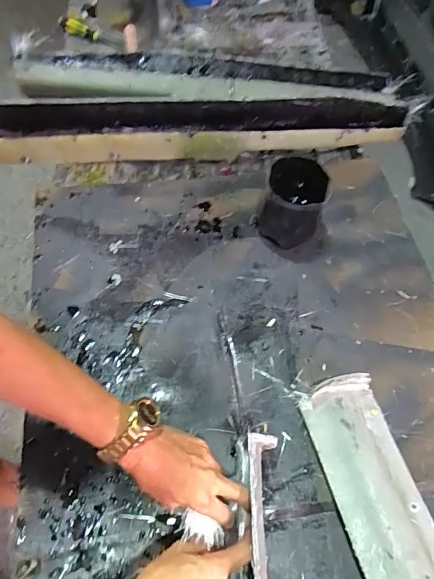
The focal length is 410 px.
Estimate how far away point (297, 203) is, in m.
0.633
